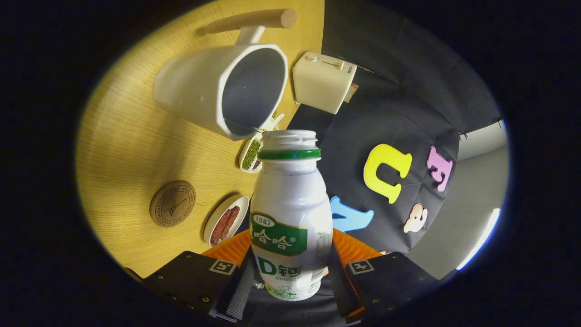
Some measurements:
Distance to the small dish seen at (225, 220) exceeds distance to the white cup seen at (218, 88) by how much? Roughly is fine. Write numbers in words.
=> thirteen inches
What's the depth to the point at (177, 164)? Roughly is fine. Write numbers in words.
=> seven inches
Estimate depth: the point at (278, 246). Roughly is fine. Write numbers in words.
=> three inches
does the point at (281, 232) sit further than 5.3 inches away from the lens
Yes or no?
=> no
